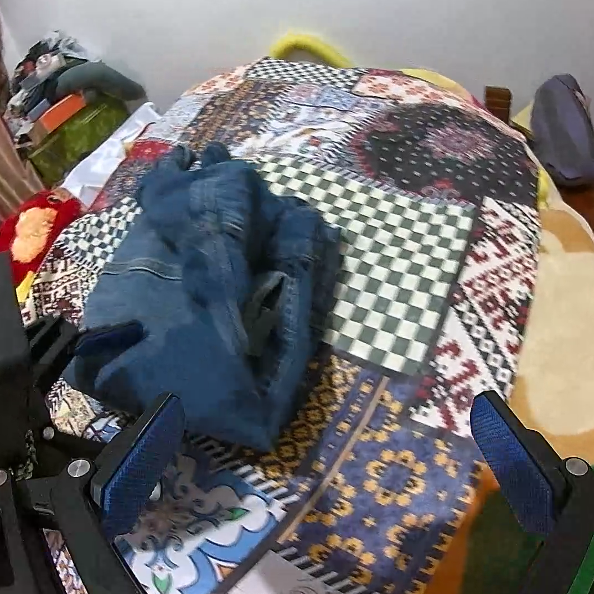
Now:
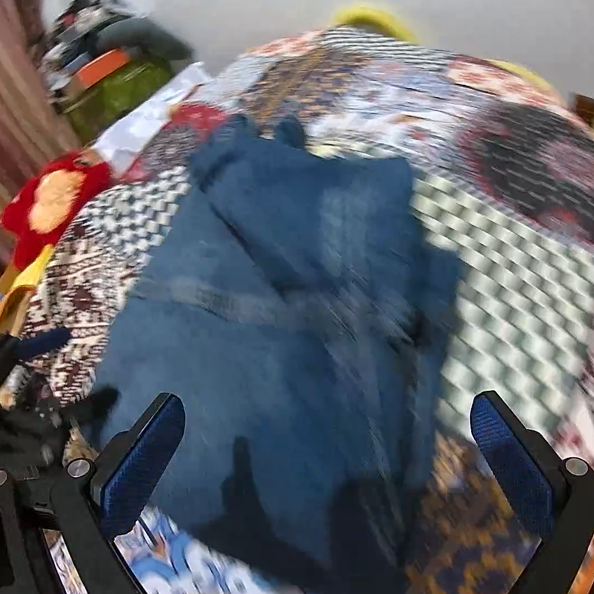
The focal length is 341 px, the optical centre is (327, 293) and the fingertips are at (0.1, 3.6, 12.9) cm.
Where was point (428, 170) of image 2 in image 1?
[319, 167]
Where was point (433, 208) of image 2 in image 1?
[325, 195]
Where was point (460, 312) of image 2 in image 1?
[345, 266]
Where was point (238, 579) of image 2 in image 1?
[183, 485]
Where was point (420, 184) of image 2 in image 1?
[315, 179]
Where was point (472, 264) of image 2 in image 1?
[354, 230]
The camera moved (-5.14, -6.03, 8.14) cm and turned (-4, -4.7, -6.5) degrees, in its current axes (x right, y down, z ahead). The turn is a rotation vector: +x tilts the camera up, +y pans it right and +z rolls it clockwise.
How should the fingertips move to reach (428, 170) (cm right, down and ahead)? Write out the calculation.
Match in image 1: (319, 167)
Lens distortion: too large to triangulate
Depth by eye ≈ 29.5 cm
Right of the camera ≈ 9.4 cm
Down from the camera ≈ -11.5 cm
Offset = (right, down, depth) - fingertips = (9.4, -11.5, 29.5) - (0.1, 3.6, 12.9) = (9.3, -15.1, 16.6) cm
Would closing now pinch that exact spot? no
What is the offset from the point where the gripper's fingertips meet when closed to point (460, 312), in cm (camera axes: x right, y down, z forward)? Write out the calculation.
Match in image 1: (345, 266)
Lens distortion: too large to triangulate
Depth by eye ≈ 23.5 cm
Right of the camera ≈ 9.7 cm
Down from the camera ≈ 1.4 cm
Offset = (right, down, depth) - fingertips = (9.7, 1.4, 23.5) - (0.1, 3.6, 12.9) = (9.6, -2.2, 10.6) cm
Would closing now pinch that exact spot? no
